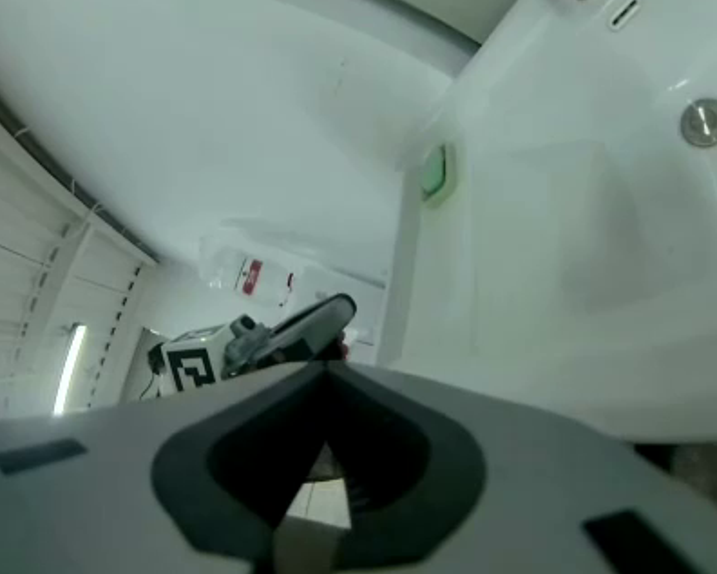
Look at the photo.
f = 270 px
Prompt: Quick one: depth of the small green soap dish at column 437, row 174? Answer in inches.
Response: About 18.7 in.

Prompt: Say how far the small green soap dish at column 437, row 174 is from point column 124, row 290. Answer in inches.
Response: Somewhere around 172.3 in.

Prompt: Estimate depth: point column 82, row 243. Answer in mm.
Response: That's 1730 mm.

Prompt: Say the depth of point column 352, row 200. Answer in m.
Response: It's 0.873 m away.

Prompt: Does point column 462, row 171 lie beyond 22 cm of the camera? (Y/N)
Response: Y.

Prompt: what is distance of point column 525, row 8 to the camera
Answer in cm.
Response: Its depth is about 24.0 cm.

